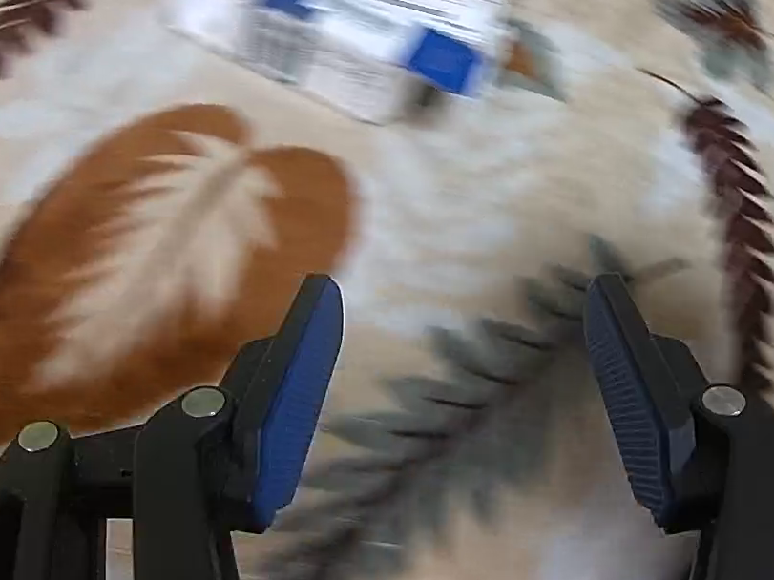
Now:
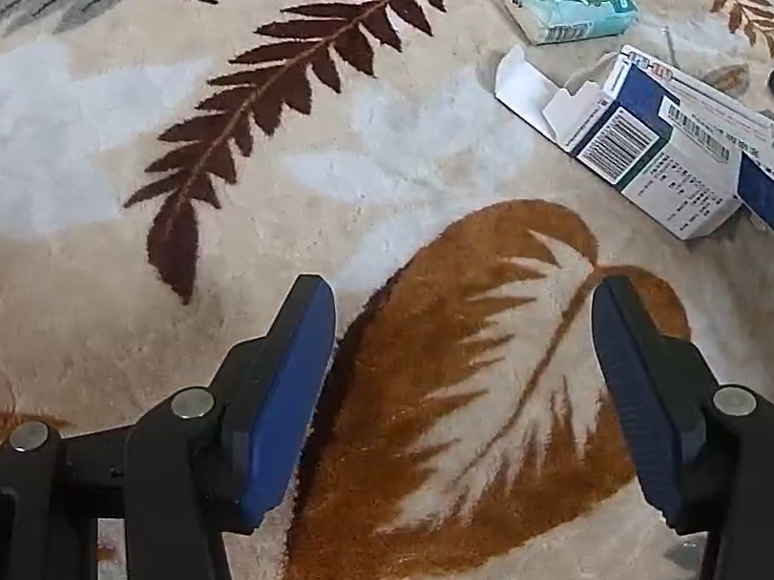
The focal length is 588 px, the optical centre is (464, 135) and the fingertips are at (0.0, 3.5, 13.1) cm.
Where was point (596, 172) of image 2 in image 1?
[262, 70]
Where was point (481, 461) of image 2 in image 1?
[110, 328]
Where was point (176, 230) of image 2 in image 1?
out of view
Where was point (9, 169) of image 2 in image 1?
out of view
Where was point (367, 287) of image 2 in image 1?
[21, 198]
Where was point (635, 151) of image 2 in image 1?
[289, 43]
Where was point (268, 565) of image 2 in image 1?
out of view
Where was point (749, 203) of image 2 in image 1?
[422, 68]
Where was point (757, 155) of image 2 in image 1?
[452, 22]
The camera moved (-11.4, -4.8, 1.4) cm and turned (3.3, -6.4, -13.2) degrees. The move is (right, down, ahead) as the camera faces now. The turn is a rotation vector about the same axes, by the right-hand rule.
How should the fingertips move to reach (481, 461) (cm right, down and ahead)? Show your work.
Match in image 1: (110, 328)
Lens distortion: too large to triangulate
Estimated depth ≈ 15.2 cm
Right of the camera ≈ 0.5 cm
Down from the camera ≈ 9.5 cm
Offset = (right, down, depth) - fingertips = (0.5, 9.5, 15.2) - (0.0, 3.5, 13.1) = (0.5, 6.0, 2.1) cm
Is that point where the fingertips would close? no
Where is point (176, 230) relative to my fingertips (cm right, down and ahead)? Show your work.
Match in image 1: out of view, so can't triangulate
Estimated depth ≈ 15.7 cm
Right of the camera ≈ -8.5 cm
Down from the camera ≈ 2.8 cm
Offset = (right, down, depth) - fingertips = (-8.5, 2.8, 15.7) - (0.0, 3.5, 13.1) = (-8.5, -0.7, 2.6) cm
Is that point where the fingertips would close? no
